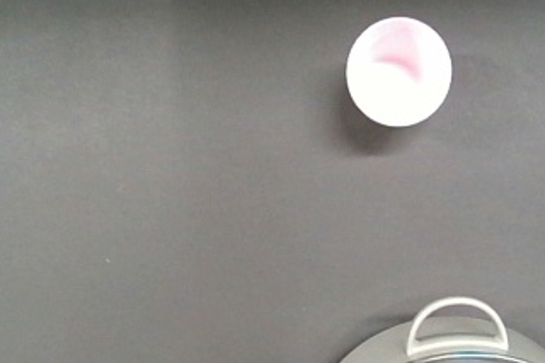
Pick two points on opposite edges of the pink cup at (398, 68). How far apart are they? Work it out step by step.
Actual size ≈ 7.9 cm
Edge pixels: (398, 17), (398, 126)
Size in pixels = 126 - 17 = 109 px
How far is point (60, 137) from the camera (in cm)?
57.8
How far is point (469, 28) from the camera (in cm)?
55.2
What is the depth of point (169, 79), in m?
0.568
